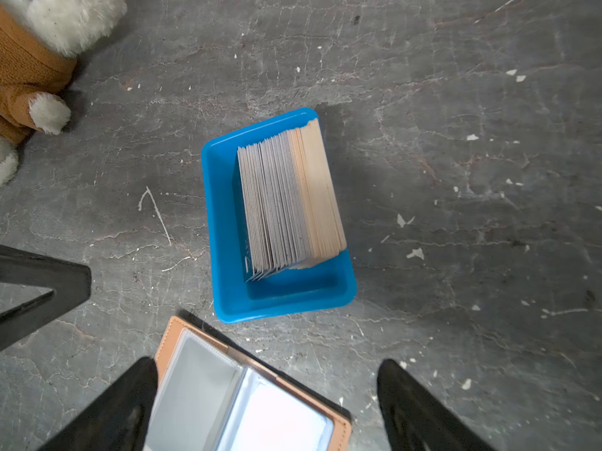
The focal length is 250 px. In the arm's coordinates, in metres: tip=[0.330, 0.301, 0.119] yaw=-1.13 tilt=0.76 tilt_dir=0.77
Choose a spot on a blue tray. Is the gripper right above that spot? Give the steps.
Blue tray: pixel (264, 304)
Spot straight below the gripper: (307, 330)
Gap right in the image: about -0.025 m
Gap up in the image: about 0.019 m
Image right, in the arm's axes = (cos(yaw), sin(yaw)) = (cos(-1.13), sin(-1.13)) = (0.427, -0.904)
Image up, in the arm's axes = (-sin(yaw), cos(yaw)) = (0.904, 0.427)
Move = gap right * image right + gap up * image up = -0.025 * (0.427, -0.904) + 0.019 * (0.904, 0.427) = (0.007, 0.031) m
New position = tip + move = (0.330, 0.301) + (0.007, 0.031) = (0.337, 0.332) m
Length of the move = sqrt(0.007^2 + 0.031^2) = 0.032 m
Lined up (within 0.02 m)? 0.032 >= 0.02, so no
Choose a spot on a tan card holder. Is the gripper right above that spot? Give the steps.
Tan card holder: pixel (176, 326)
Spot straight below the gripper: (307, 330)
Gap right in the image: about -0.111 m
Gap up in the image: about 0.001 m
Image right, in the arm's axes = (cos(yaw), sin(yaw)) = (cos(-1.13), sin(-1.13)) = (0.427, -0.904)
Image up, in the arm's axes = (-sin(yaw), cos(yaw)) = (0.904, 0.427)
Move = gap right * image right + gap up * image up = -0.111 * (0.427, -0.904) + 0.001 * (0.904, 0.427) = (-0.046, 0.101) m
New position = tip + move = (0.330, 0.301) + (-0.046, 0.101) = (0.284, 0.402) m
Length of the move = sqrt((-0.046)^2 + 0.101^2) = 0.111 m
Lined up (within 0.02 m)? 0.111 >= 0.02, so no
